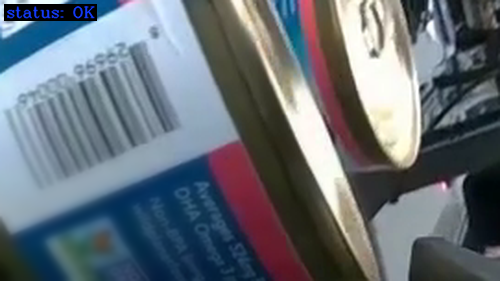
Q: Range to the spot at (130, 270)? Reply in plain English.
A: Roughly 79 millimeters from the viewpoint.
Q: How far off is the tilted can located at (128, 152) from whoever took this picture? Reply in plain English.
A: 71 millimeters, roughly.
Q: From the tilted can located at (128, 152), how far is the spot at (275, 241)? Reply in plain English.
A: My estimate is 21 millimeters.
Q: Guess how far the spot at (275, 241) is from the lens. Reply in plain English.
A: 75 millimeters.
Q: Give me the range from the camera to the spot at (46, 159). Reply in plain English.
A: The spot at (46, 159) sits about 74 millimeters away.
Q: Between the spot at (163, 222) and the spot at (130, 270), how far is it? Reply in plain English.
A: Looks like 10 millimeters.
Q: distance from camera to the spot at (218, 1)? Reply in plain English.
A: Around 67 millimeters.
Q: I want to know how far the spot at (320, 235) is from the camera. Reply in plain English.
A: That's 75 millimeters.
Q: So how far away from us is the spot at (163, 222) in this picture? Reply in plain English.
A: The camera is 74 millimeters from the spot at (163, 222).
